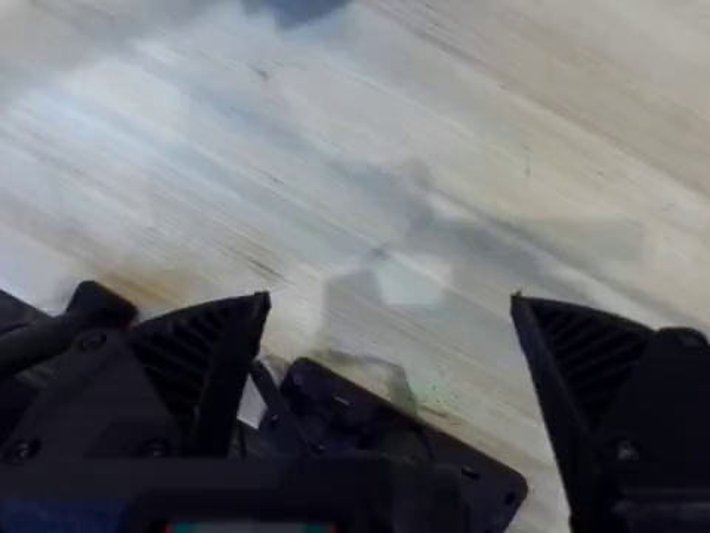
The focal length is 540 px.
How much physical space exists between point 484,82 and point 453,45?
0.111ft

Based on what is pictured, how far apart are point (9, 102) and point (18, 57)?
0.034m

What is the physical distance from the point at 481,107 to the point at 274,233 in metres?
0.176

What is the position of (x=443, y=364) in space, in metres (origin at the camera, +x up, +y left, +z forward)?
(-0.074, -0.067, 0.406)

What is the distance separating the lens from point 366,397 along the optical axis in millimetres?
407

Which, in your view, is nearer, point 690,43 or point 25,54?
point 690,43

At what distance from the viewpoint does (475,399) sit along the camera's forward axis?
40.6 centimetres

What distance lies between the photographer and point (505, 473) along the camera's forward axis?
15.89 inches

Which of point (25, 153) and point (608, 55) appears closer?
point (608, 55)

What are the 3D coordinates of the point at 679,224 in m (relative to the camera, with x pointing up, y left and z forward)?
(0.030, -0.232, 0.374)

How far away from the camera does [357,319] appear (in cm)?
40.8

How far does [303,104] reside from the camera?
0.393m

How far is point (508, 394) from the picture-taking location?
40.3 cm

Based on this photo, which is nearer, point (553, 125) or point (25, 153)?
point (553, 125)

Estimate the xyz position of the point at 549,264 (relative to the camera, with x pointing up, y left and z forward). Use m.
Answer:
(0.002, -0.142, 0.388)

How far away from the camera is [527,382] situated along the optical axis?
1.314 feet

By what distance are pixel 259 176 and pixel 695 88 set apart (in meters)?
0.315

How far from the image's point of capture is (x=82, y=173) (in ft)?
1.364

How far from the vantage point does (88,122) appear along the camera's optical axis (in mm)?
411

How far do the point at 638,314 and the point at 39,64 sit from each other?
0.477 metres

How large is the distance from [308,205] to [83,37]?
0.204 meters
